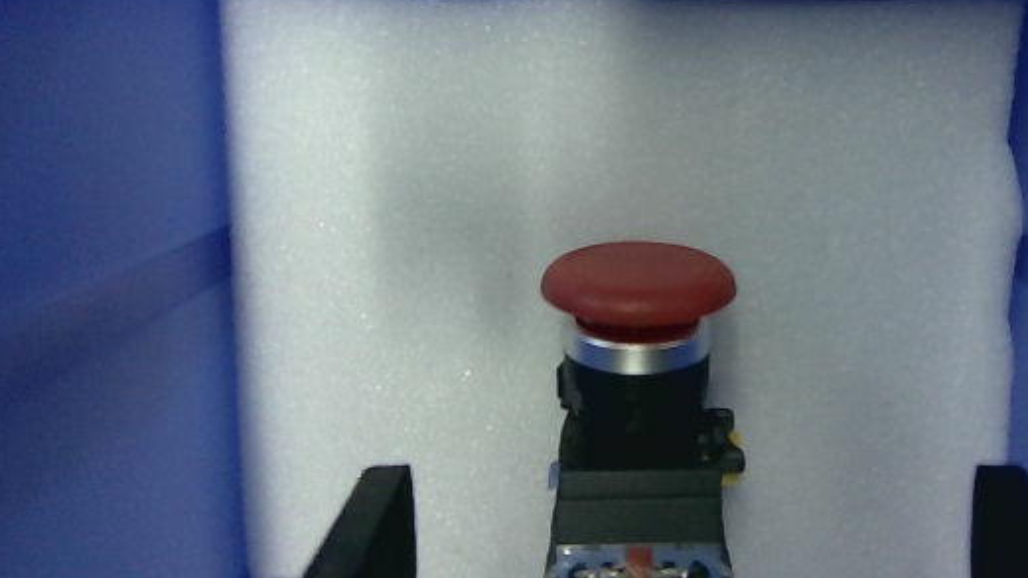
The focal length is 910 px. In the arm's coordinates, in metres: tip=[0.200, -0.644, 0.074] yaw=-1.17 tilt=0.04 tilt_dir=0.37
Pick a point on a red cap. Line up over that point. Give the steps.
Red cap: at (632, 290)
Where the gripper would land: (694, 441)
Gap right in the picture ≈ -0.011 m
Gap up in the picture ≈ 0.032 m
Picture right, in the arm's axes = (cos(yaw), sin(yaw)) = (cos(-1.17), sin(-1.17)) = (0.390, -0.921)
Picture up, in the arm's axes = (-sin(yaw), cos(yaw)) = (0.921, 0.390)
Move = gap right × picture right + gap up × picture up = -0.011 × (0.390, -0.921) + 0.032 × (0.921, 0.390) = (0.025, 0.023) m
New position = tip + move = (0.200, -0.644) + (0.025, 0.023) = (0.225, -0.621) m
Length of the move = √(0.025² + 0.023²) = 0.034 m
Lined up before moving (within 0.02 m)? 0.034 ≥ 0.02, so no
